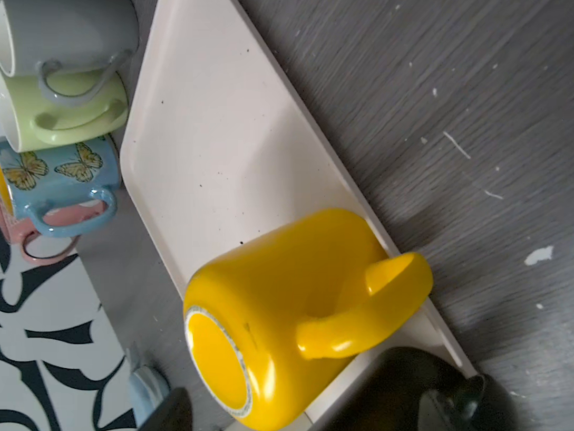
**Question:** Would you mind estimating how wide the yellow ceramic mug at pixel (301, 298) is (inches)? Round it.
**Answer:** Maybe 3 in.

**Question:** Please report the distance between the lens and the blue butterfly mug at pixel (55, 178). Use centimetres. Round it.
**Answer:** Looks like 39 cm.

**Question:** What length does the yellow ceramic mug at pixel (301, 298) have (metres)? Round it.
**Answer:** Somewhere around 0.11 m.

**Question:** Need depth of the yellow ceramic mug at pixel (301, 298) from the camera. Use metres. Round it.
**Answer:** About 0.15 m.

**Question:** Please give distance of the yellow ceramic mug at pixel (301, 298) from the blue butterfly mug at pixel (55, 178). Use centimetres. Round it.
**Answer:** Best guess: 37 cm.

